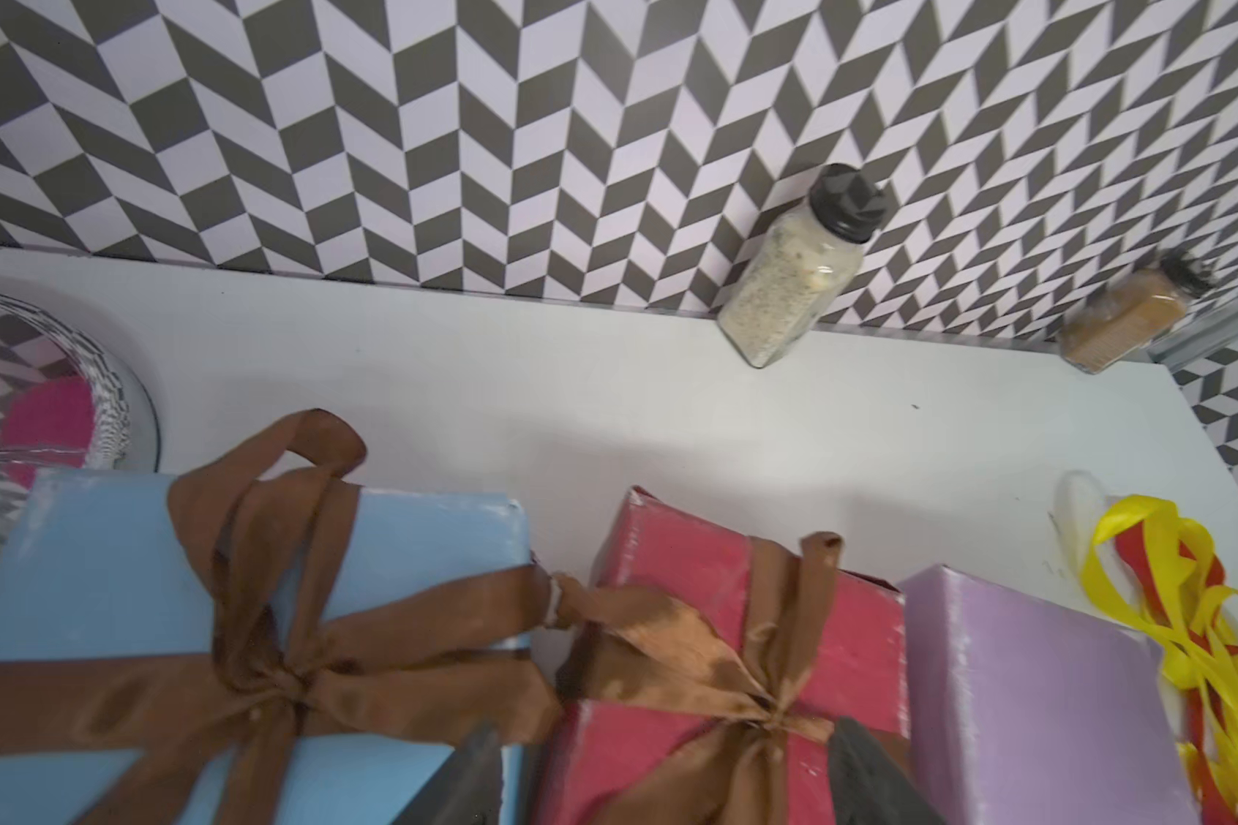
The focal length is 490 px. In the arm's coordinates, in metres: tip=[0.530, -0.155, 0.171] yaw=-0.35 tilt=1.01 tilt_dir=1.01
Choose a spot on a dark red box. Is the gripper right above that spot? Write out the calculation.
Dark red box: pixel (670, 552)
Spot straight below the gripper: (559, 726)
Offset right in the image ≈ 0.038 m
Offset up in the image ≈ 0.053 m
Image right, in the arm's axes = (cos(yaw), sin(yaw)) = (cos(-0.35), sin(-0.35)) = (0.939, -0.343)
Image up, in the arm's axes = (-sin(yaw), cos(yaw)) = (0.343, 0.939)
Move = offset right × image right + offset up × image up = 0.038 × (0.939, -0.343) + 0.053 × (0.343, 0.939) = (0.054, 0.037) m
Target = tip + move = (0.530, -0.155) + (0.054, 0.037) = (0.584, -0.118) m
Length of the move = √(0.054² + 0.037²) = 0.065 m
Lined up (within 0.02 m)? 0.065 ≥ 0.02, so no
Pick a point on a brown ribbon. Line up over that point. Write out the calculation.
Brown ribbon: pixel (392, 671)
Spot straight below the gripper: (559, 726)
Offset right in the image ≈ -0.050 m
Offset up in the image ≈ 0.012 m
Image right, in the arm's axes = (cos(yaw), sin(yaw)) = (cos(-0.35), sin(-0.35)) = (0.939, -0.343)
Image up, in the arm's axes = (-sin(yaw), cos(yaw)) = (0.343, 0.939)
Move = offset right × image right + offset up × image up = -0.050 × (0.939, -0.343) + 0.012 × (0.343, 0.939) = (-0.043, 0.028) m
Target = tip + move = (0.530, -0.155) + (-0.043, 0.028) = (0.487, -0.127) m
Length of the move = √((-0.043)² + 0.028²) = 0.051 m
Already lined up (within 0.02 m)? 0.051 ≥ 0.02, so no
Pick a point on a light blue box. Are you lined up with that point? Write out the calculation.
Light blue box: pixel (95, 589)
Spot straight below the gripper: (559, 726)
Offset right in the image ≈ -0.127 m
Offset up in the image ≈ 0.029 m
Image right, in the arm's axes = (cos(yaw), sin(yaw)) = (cos(-0.35), sin(-0.35)) = (0.939, -0.343)
Image up, in the arm's axes = (-sin(yaw), cos(yaw)) = (0.343, 0.939)
Move = offset right × image right + offset up × image up = -0.127 × (0.939, -0.343) + 0.029 × (0.343, 0.939) = (-0.109, 0.071) m
Target = tip + move = (0.530, -0.155) + (-0.109, 0.071) = (0.421, -0.084) m
Length of the move = √((-0.109)² + 0.071²) = 0.130 m
Lined up (within 0.02 m)? 0.130 ≥ 0.02, so no
